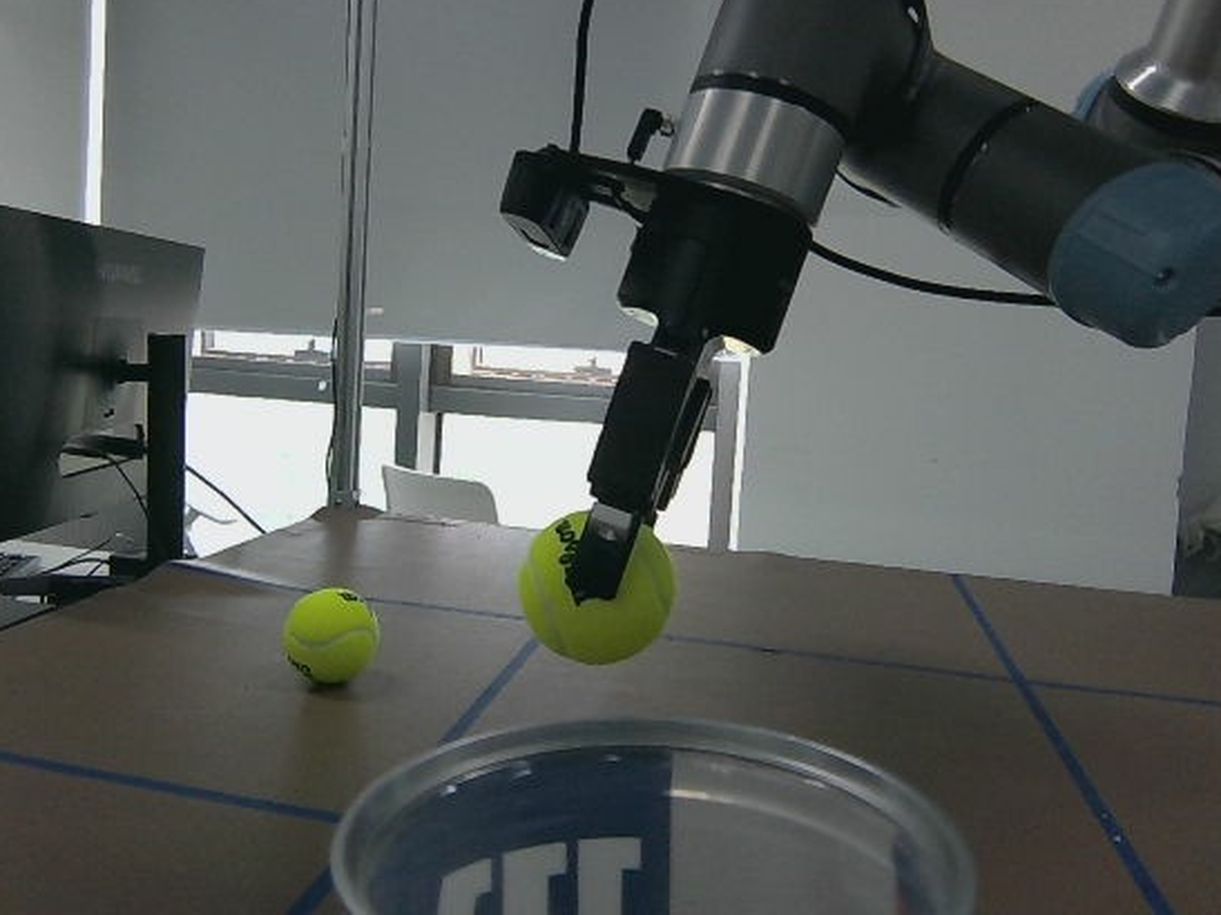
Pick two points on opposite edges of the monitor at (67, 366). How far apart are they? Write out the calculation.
Real size ~ 31.5 cm
Opposite edges: (51, 525), (83, 223)
Size in the image = sqrt((83 - 51)**2 + (525 - 223)**2) = 304 px
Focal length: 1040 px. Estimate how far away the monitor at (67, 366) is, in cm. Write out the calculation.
Depth = focal length * real size / size in the image = 1040 * 31.5 / 304 = 107.8 cm
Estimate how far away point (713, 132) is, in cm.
42.7
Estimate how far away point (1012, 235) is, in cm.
44.2
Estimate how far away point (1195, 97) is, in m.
0.526
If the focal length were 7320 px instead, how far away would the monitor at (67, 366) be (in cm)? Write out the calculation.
Depth = focal length * real size / size in the image = 7320 * 31.5 / 304 = 758.5 cm
